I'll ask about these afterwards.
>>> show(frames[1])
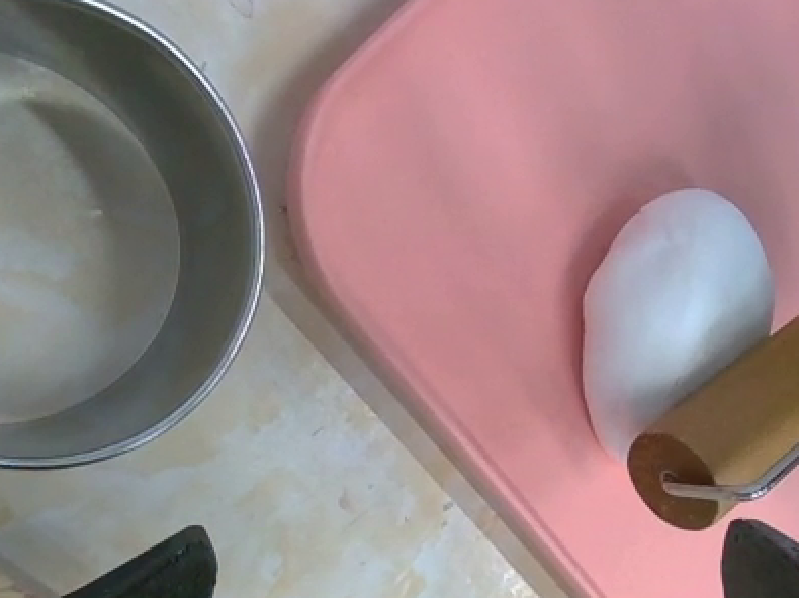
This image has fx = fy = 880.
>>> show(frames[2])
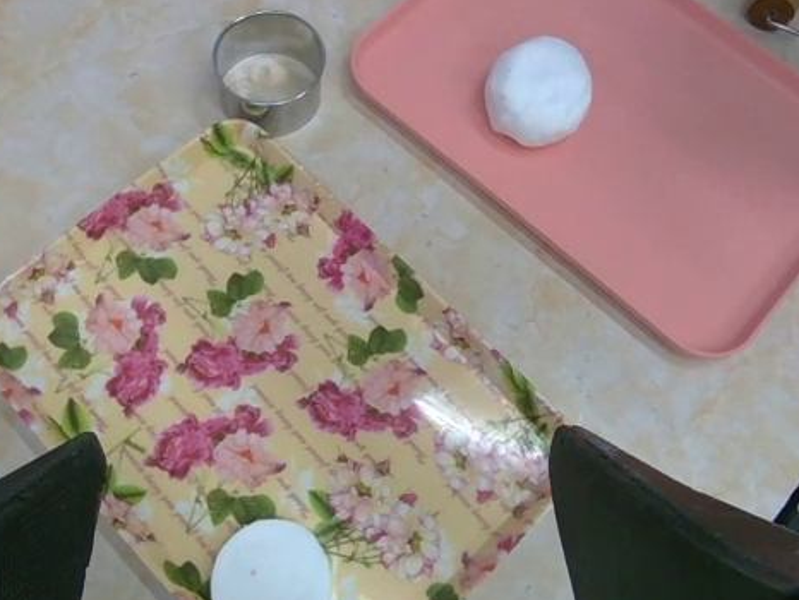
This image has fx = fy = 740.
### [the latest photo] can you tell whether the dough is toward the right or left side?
right

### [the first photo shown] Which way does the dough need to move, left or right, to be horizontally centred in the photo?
left

